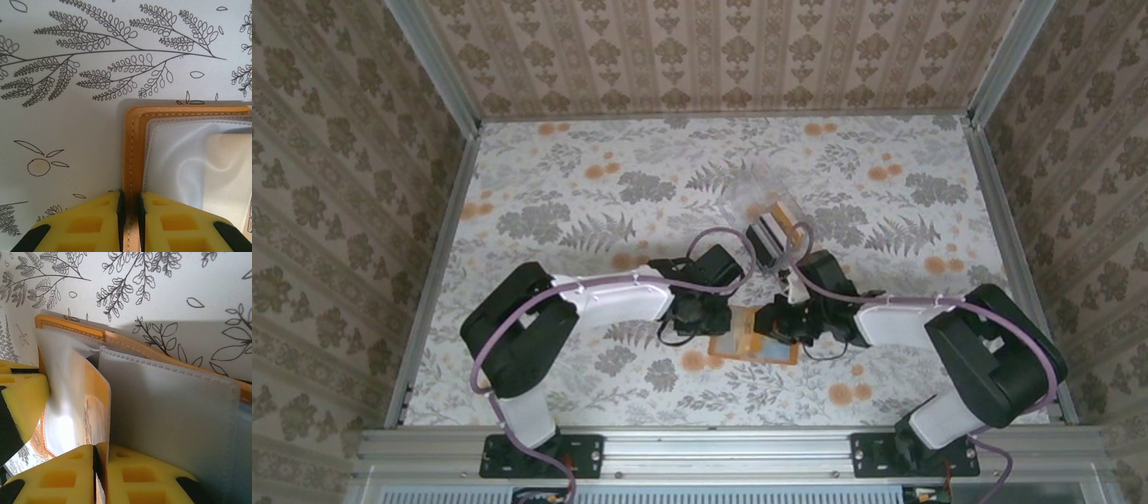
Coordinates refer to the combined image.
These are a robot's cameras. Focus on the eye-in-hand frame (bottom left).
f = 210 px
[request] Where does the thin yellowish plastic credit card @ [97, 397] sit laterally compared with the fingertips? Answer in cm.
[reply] Left: 0.1 cm
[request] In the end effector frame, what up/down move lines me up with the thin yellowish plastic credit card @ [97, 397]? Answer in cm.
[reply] Up: 2.6 cm
